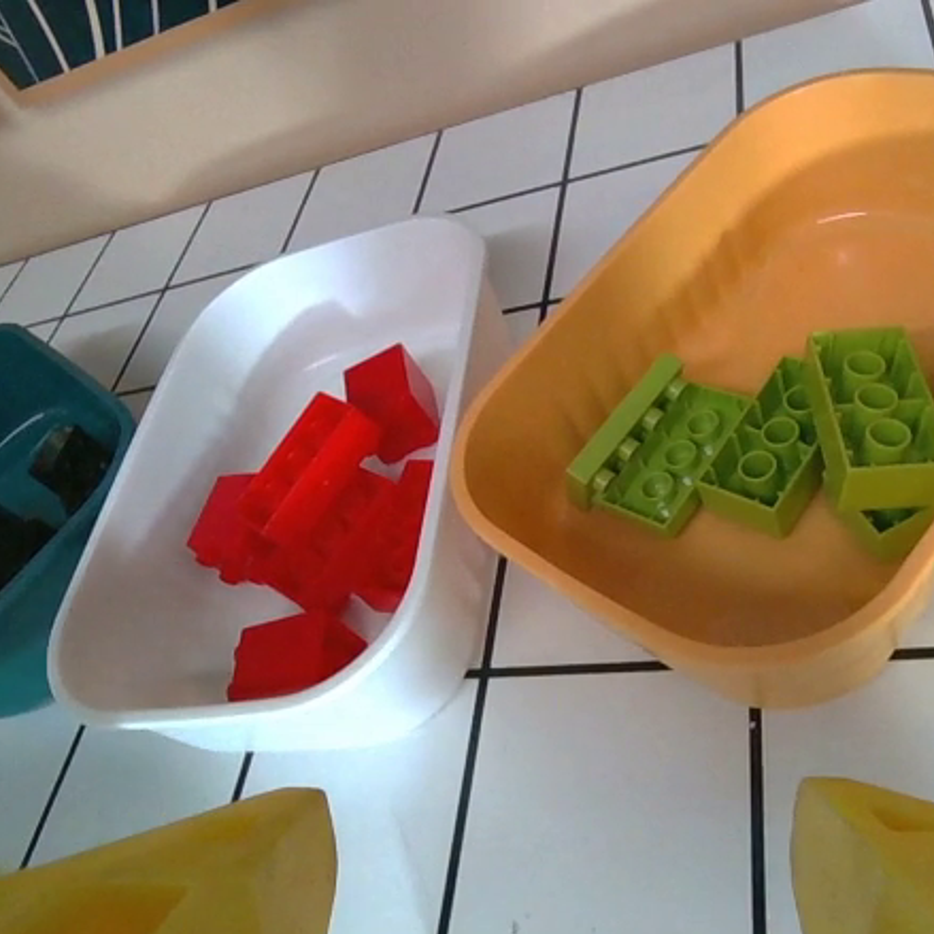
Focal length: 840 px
Relative to the gripper, how far over to the left or right is the white tub red legos at <318, 513>?
Approximately 9.4 centimetres to the left.

Which way should the end effector shift to line up with the orange tub lime legos at <796, 437>, left or right?
Going by the photo, right.

In gripper-forward terms, how far away is the white tub red legos at <318, 513> from the tips?
Around 24.2 centimetres to go.

Along the line the hand is pointing, how far ahead of the fingertips does the orange tub lime legos at <796, 437> lie?
About 20.5 centimetres, forward only.

